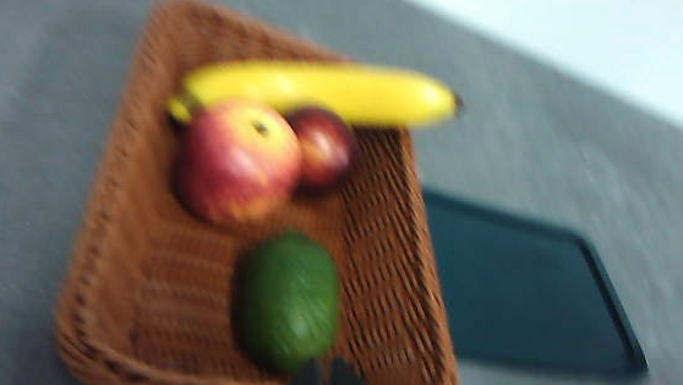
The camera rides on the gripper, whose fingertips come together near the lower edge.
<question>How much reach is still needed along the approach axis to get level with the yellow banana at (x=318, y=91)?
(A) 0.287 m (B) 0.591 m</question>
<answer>(A)</answer>
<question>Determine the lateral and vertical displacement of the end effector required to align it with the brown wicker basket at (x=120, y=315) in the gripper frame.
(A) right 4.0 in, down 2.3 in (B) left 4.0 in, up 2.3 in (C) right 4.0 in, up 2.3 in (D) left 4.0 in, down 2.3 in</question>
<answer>(D)</answer>
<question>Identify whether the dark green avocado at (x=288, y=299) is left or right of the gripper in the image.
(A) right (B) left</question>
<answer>(B)</answer>
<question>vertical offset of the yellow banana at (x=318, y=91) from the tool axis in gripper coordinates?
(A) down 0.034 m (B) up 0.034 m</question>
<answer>(B)</answer>
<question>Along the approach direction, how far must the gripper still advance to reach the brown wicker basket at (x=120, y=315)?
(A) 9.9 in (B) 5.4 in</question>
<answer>(B)</answer>
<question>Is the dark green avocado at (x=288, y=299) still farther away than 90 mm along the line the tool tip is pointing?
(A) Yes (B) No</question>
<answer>(A)</answer>
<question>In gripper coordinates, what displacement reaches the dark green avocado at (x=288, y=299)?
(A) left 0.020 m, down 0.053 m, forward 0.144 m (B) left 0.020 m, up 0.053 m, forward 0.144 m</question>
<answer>(A)</answer>
